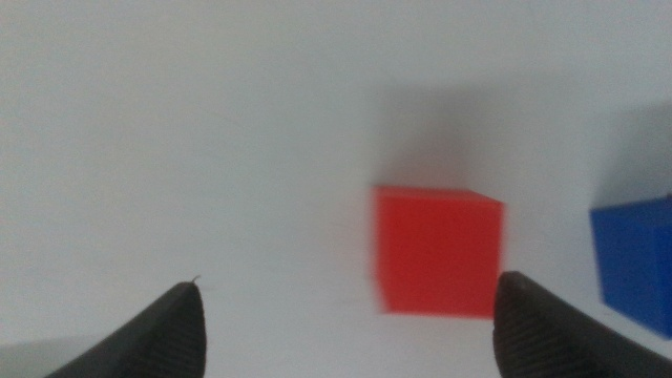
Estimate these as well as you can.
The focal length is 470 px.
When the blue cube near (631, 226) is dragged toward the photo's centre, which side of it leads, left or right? left
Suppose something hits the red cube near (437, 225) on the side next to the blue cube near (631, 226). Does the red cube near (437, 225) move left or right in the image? left
